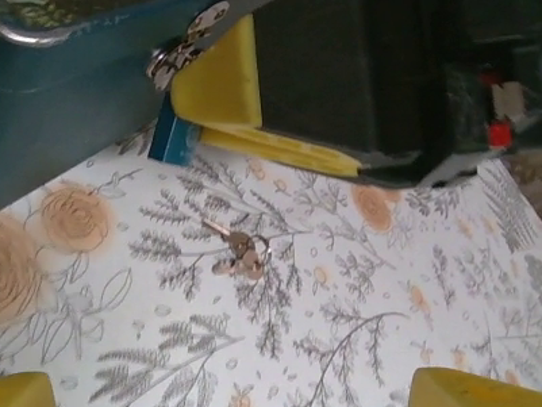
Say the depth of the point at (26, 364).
about 6.2 in
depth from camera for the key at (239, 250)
about 10.0 in
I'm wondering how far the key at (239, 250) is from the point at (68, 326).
about 3.9 in
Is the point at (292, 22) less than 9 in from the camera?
yes
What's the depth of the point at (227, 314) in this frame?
about 9.0 in
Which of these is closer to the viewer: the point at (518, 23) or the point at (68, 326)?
the point at (518, 23)
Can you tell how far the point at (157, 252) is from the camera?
about 8.5 in
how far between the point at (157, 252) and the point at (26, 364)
about 2.8 in
